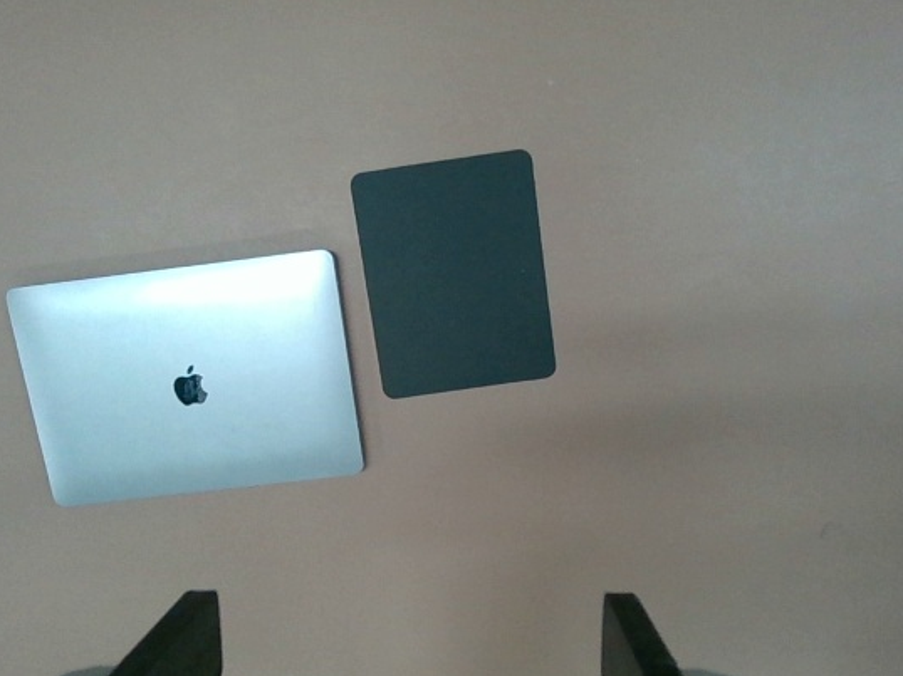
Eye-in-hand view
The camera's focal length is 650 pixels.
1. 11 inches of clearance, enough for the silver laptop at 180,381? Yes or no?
yes
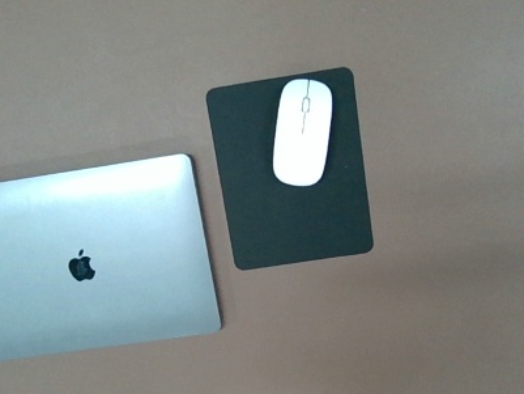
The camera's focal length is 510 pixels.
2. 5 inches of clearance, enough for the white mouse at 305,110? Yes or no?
yes
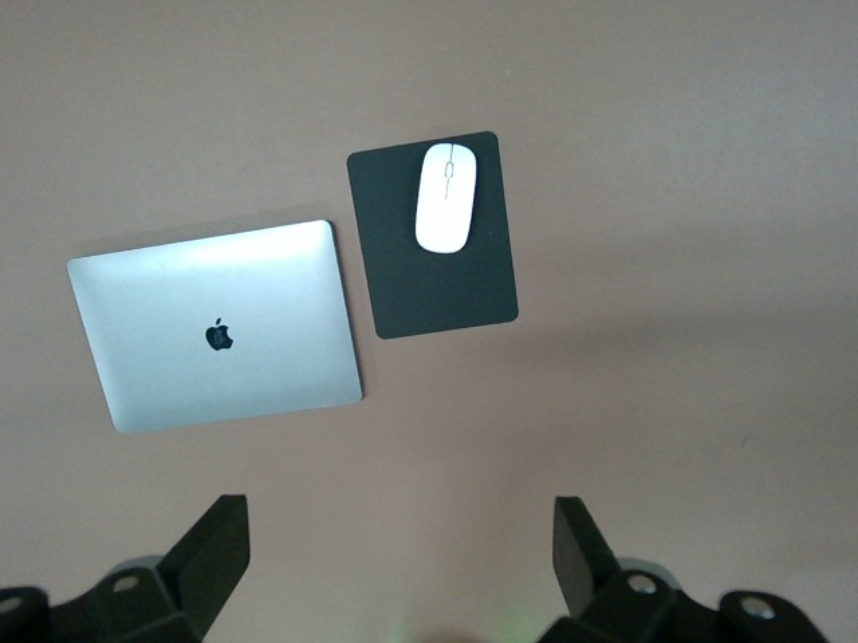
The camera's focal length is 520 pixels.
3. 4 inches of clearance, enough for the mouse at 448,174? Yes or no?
yes
